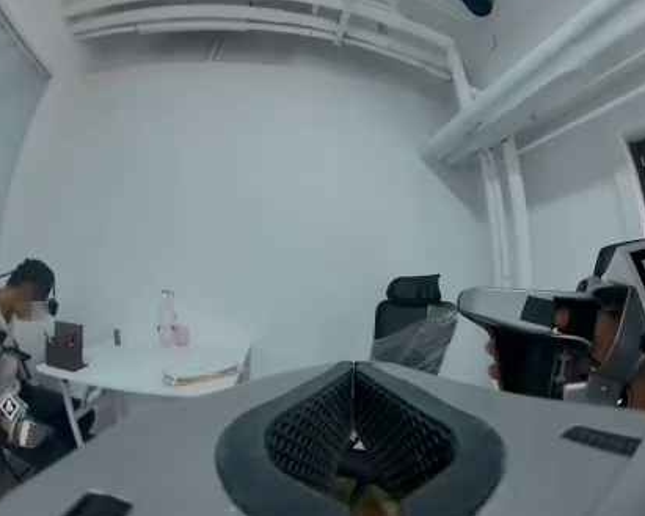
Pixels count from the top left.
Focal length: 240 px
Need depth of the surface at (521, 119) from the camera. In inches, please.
37.7 in
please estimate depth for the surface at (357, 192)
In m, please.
1.494 m
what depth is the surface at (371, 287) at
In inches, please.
57.0 in
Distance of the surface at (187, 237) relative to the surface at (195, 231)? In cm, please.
5.7 cm
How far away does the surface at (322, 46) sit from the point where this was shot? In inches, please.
62.1 in
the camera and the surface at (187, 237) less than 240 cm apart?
yes
